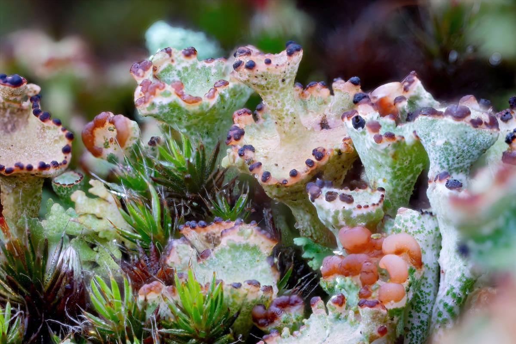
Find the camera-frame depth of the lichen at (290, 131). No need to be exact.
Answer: approximately 6 cm
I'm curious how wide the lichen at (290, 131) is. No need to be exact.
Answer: approximately 1 cm
